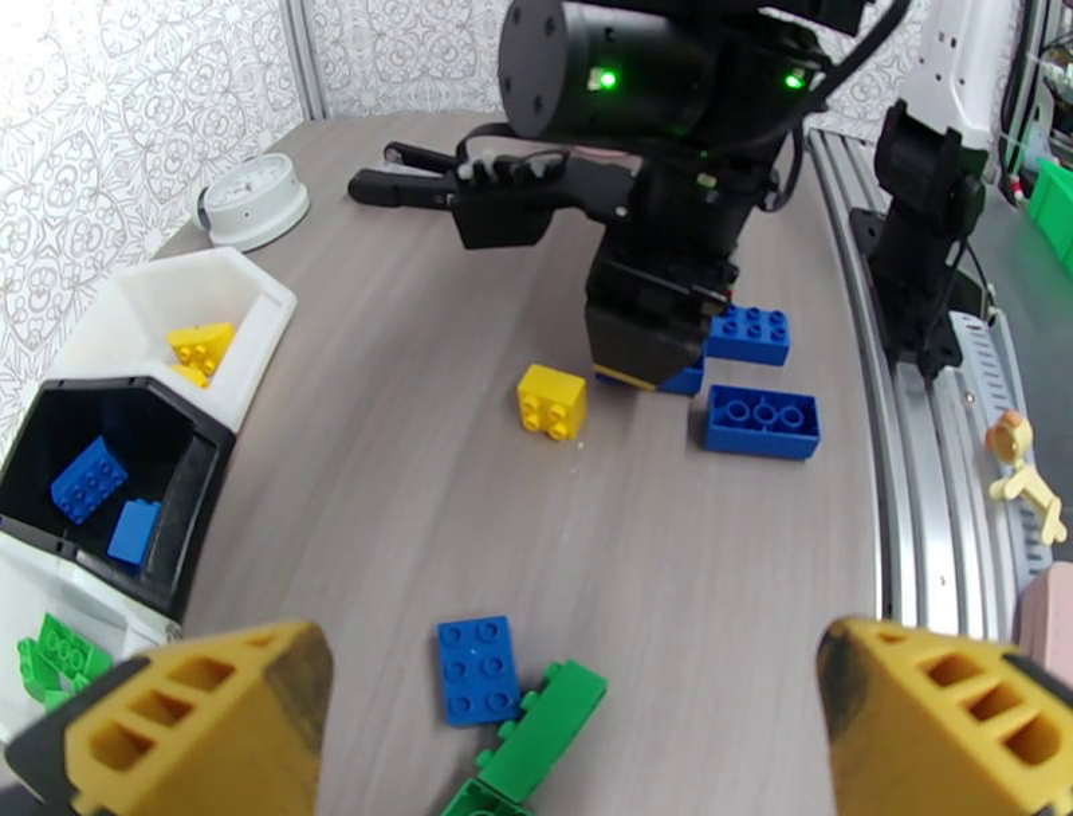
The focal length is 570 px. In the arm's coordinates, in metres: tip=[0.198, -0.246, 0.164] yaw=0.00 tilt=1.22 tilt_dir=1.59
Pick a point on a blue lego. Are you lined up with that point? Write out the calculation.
Blue lego: at (476, 667)
Where the gripper would land if it went straight down: (586, 746)
Gap right in the image ~ -0.046 m
Gap up in the image ~ 0.033 m
Image right, in the arm's axes = (cos(yaw), sin(yaw)) = (cos(0.00), sin(0.00)) = (1.000, 0.000)
Image up, in the arm's axes = (-sin(yaw), cos(yaw)) = (0.000, 1.000)
Move = gap right * image right + gap up * image up = -0.046 * (1.000, 0.000) + 0.033 * (0.000, 1.000) = (-0.046, 0.033) m
Goal = tip + move = (0.198, -0.246) + (-0.046, 0.033) = (0.152, -0.213) m
Distance to move = sqrt((-0.046)**2 + 0.033**2) = 0.057 m
Lined up (within 0.02 m)? 0.057 >= 0.02, so no
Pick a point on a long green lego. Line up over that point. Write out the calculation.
Long green lego: at (537, 732)
Where the gripper would land if it went straight down: (586, 746)
Gap right in the image ~ -0.019 m
Gap up in the image ~ 0.004 m
Image right, in the arm's axes = (cos(yaw), sin(yaw)) = (cos(0.00), sin(0.00)) = (1.000, 0.000)
Image up, in the arm's axes = (-sin(yaw), cos(yaw)) = (0.000, 1.000)
Move = gap right * image right + gap up * image up = -0.019 * (1.000, 0.000) + 0.004 * (0.000, 1.000) = (-0.019, 0.004) m
Goal = tip + move = (0.198, -0.246) + (-0.019, 0.004) = (0.179, -0.242) m
Distance to move = sqrt((-0.019)**2 + 0.004**2) = 0.019 m
Lined up before moving (within 0.02 m)? 0.019 < 0.02, so yes
